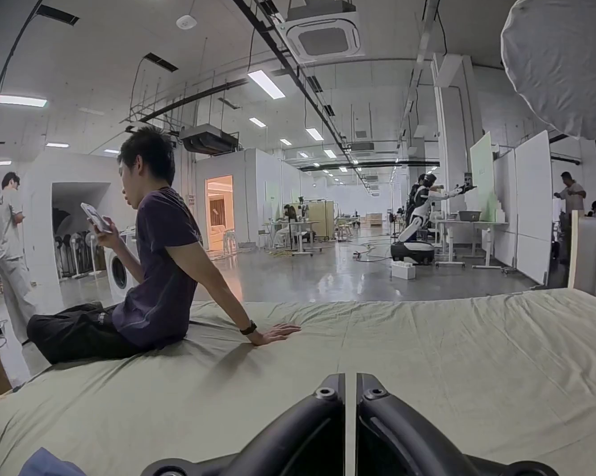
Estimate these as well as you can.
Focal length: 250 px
**How far is the point at (488,410) located from the point at (182,376)?
[a] 1.25 m
[b] 0.37 m
[c] 2.31 m
[d] 0.68 m**
d

**What's the z-distance of the point at (544,260) from the camera?
[a] 0.97 m
[b] 1.83 m
[c] 0.51 m**
b

**Tell me how far into the scene the point at (182,376) sits, measured from the camera.
[a] 1.03 m
[b] 0.53 m**
b

**How far from the camera would you say the point at (263,225) is?
[a] 43.61 m
[b] 7.42 m
[c] 13.39 m
[d] 24.16 m**
b

**closer to camera: the point at (514,153) or the point at (185,226)?
[a] the point at (514,153)
[b] the point at (185,226)**
b

**Camera distance of the point at (489,166)?
[a] 0.74 m
[b] 1.51 m
[c] 3.09 m**
c

**Give me the depth of the point at (488,410).
[a] 0.42 m
[b] 0.29 m**
b

